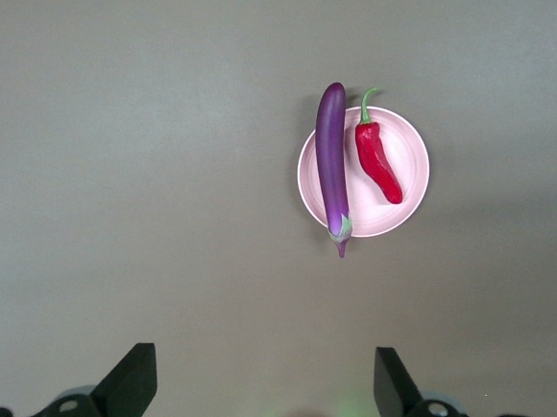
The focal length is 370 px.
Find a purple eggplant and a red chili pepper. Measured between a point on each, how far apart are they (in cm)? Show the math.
Purple eggplant: pixel (331, 108), depth: about 50.7 cm
Red chili pepper: pixel (375, 162), depth: about 54.9 cm
Difference across the image: about 9.5 cm
Depth difference = 54.9 - 50.7 = 4.2 cm
Distance = sqrt(difference across the image^2 + depth difference^2) = sqrt(9.5^2 + 4.2^2) = 10.4 cm
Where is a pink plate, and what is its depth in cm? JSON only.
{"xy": [375, 215], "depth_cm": 60.0}
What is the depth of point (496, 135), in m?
0.565
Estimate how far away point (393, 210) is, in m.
0.594
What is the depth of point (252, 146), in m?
0.592
